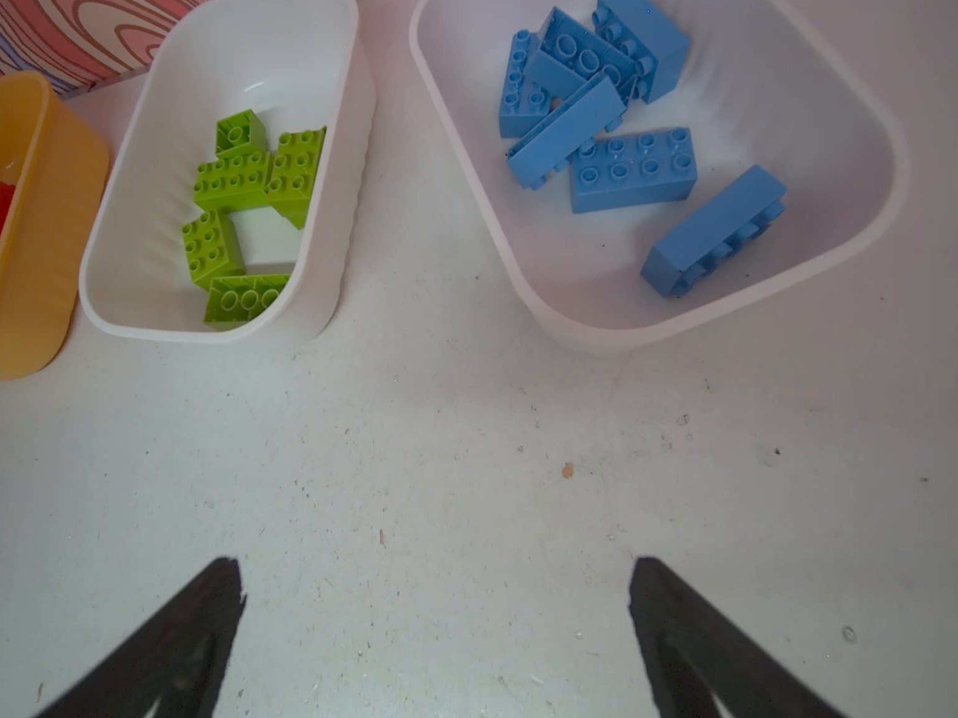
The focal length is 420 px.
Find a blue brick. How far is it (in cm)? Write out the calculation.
Location: (735, 216)
Edge pixels: (697, 210), (733, 255)
Span in pixels = √((733 − 697)² + (255 − 210)²) = 58 px
Actual span ≈ 2.7 cm
Depth = focal length × actual span ÷ span in pixels = 420 × 2.7 ÷ 58 = 19.6 cm
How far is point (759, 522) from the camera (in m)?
0.198
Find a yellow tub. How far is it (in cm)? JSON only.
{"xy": [1, 133], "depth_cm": 39.6}
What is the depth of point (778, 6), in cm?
19.3
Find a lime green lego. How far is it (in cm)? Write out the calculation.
Location: (210, 238)
Edge pixels: (201, 215), (219, 277)
Span in pixels = √((219 − 201)² + (277 − 215)²) = 65 px
Actual span ≈ 4.8 cm
Depth = focal length × actual span ÷ span in pixels = 420 × 4.8 ÷ 65 = 31.0 cm
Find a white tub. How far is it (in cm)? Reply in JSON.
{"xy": [264, 50], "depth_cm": 33.5}
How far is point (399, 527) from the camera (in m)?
0.239
